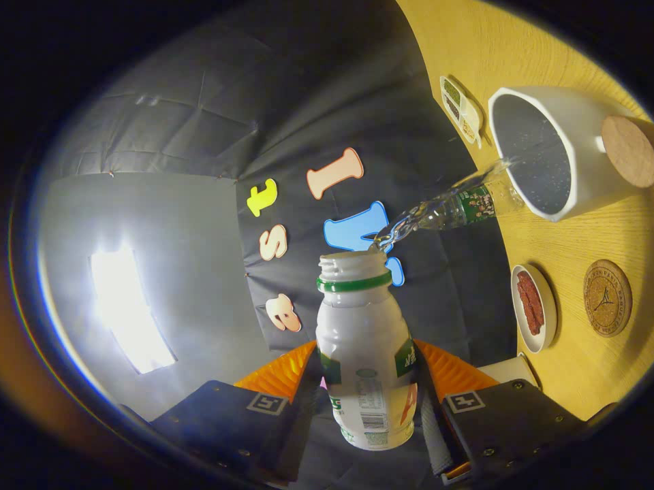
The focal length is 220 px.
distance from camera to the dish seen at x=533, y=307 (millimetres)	240
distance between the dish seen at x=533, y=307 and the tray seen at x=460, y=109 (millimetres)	454
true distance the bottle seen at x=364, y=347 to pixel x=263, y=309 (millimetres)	1287
